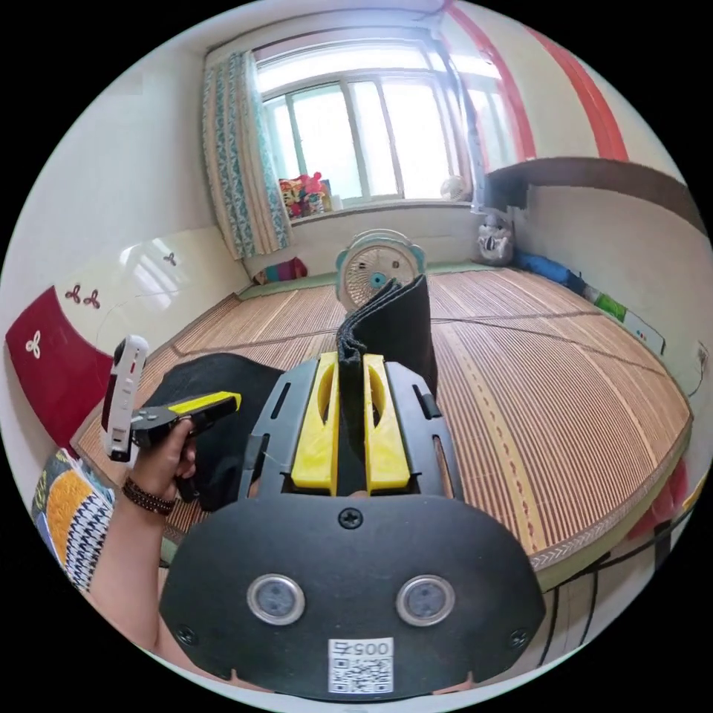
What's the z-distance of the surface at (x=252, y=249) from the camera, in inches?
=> Approximately 55.4in.
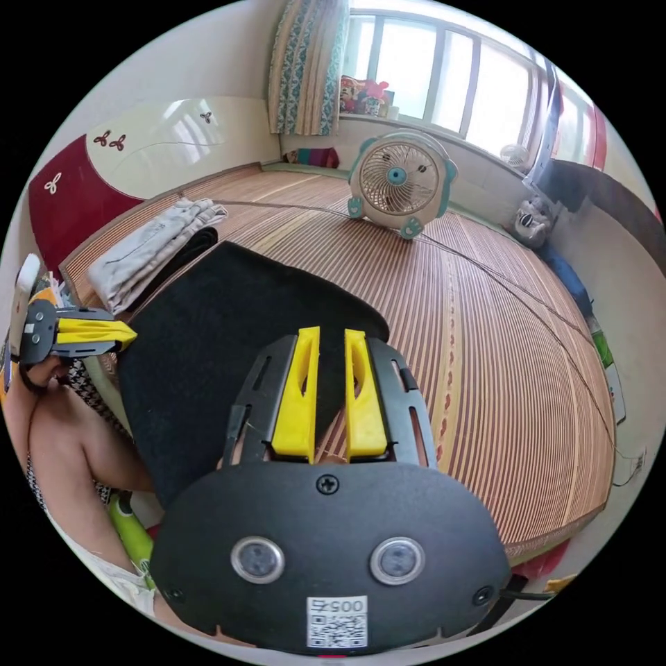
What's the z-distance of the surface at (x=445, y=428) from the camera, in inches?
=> Approximately 8.6in.
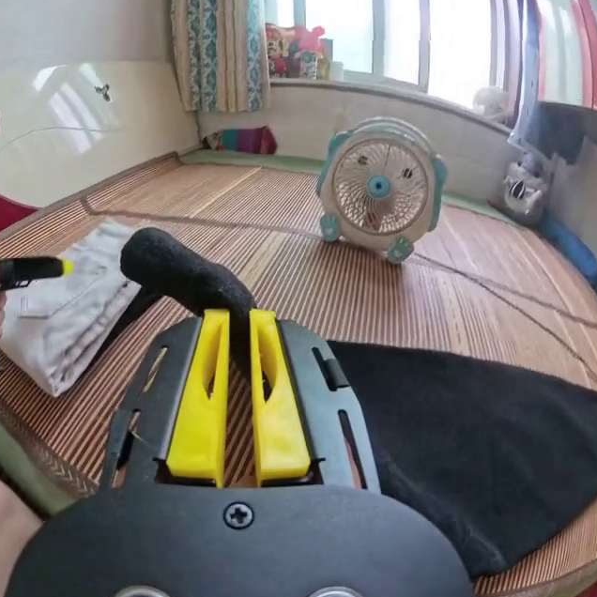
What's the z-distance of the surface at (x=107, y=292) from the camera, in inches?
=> Approximately 12.6in.
